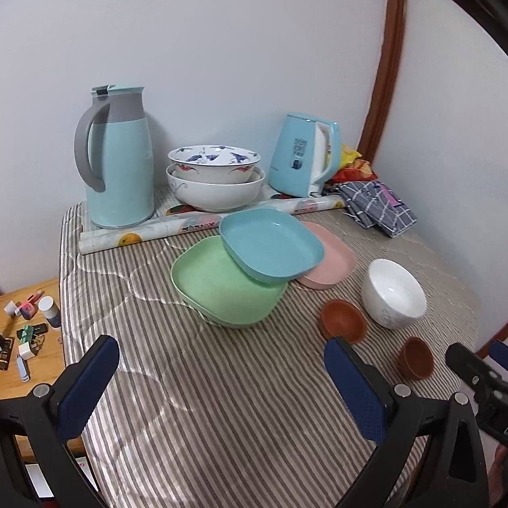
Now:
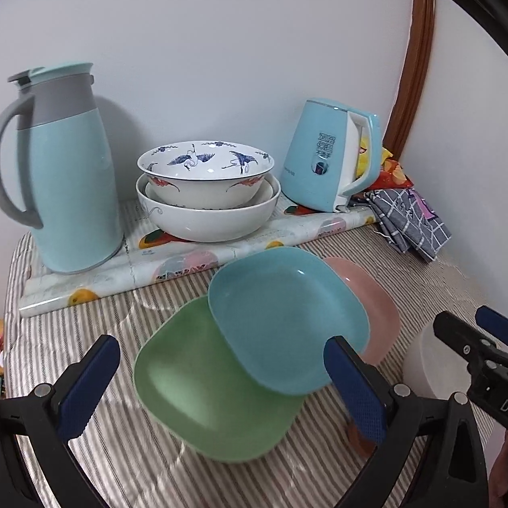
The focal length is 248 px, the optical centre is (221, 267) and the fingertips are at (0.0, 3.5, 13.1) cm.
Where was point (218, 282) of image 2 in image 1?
[226, 223]
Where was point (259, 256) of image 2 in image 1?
[252, 212]
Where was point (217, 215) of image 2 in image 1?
[223, 188]
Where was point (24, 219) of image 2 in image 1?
[95, 183]
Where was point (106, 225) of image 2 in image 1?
[145, 198]
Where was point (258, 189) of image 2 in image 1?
[249, 176]
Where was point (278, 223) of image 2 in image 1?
[265, 202]
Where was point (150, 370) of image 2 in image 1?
[181, 274]
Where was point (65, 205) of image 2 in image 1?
[124, 178]
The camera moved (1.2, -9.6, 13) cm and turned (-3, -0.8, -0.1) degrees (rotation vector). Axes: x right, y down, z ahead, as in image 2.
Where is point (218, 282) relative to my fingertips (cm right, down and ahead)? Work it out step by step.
In image 1: (226, 223)
Lens distortion: small
With the camera's turn undone = (226, 223) rotated by (3, 0.8, 0.1) degrees = (230, 209)
Shift in y = 209 - 282 = -73 px
Pixels from centre = 209 - 267 = -58 px
Depth = (focal length * move down - pixels from centre * move ahead) / shift = (248 * (-9.6) - (-58) * 13) / (-73) = (-2380.8 - (-754)) / (-73) = -1626.8 / (-73) = 22.3 cm
Right of the camera = (x - centre x) * depth / focal length = (218 - 221) * 22.3 / 248 = -0.3 cm
Down from the camera = (y - centre y) * depth / focal length = (282 - 267) * 22.3 / 248 = 1.3 cm
From the fingertips = (right, down, depth) - fingertips = (-0.3, 1.3, 22.3) - (0.0, 3.5, 13.1) = (-0.3, -2.2, 9.2) cm
Between the fingers? no
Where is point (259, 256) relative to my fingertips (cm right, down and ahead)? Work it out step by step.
In image 1: (252, 212)
Lens distortion: small
With the camera's turn undone = (252, 212) rotated by (3, 0.8, 0.1) degrees = (256, 198)
Shift in y = 198 - 256 = -58 px
Pixels from centre = 198 - 267 = -69 px
Depth = (focal length * move down - pixels from centre * move ahead) / shift = (248 * (-9.6) - (-69) * 13) / (-58) = (-2380.8 - (-897)) / (-58) = -1483.8 / (-58) = 25.6 cm
Right of the camera = (x - centre x) * depth / focal length = (259 - 221) * 25.6 / 248 = 3.9 cm
Down from the camera = (y - centre y) * depth / focal length = (256 - 267) * 25.6 / 248 = -1.1 cm
From the fingertips = (right, down, depth) - fingertips = (3.9, -1.1, 25.6) - (0.0, 3.5, 13.1) = (3.9, -4.6, 12.5) cm
Between the fingers? no
